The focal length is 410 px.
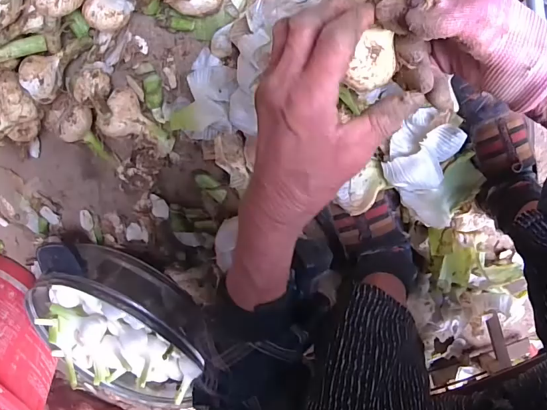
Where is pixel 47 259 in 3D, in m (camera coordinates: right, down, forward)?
(-0.298, 0.076, 0.468)

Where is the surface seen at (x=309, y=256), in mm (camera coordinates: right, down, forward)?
(27, 39, 305)

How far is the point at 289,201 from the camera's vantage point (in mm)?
228

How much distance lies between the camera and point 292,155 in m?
0.217

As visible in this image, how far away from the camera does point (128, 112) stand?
0.380 meters

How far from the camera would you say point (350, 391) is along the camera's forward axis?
0.708 ft

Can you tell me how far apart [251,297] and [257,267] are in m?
0.022

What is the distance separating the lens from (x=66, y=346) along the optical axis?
0.541 meters

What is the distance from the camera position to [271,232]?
244mm

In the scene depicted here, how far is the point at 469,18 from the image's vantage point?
0.564 feet

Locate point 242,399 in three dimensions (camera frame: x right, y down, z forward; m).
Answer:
(-0.028, 0.142, 0.276)

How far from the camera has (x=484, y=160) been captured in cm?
35.0

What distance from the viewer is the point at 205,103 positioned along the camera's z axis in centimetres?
34.8
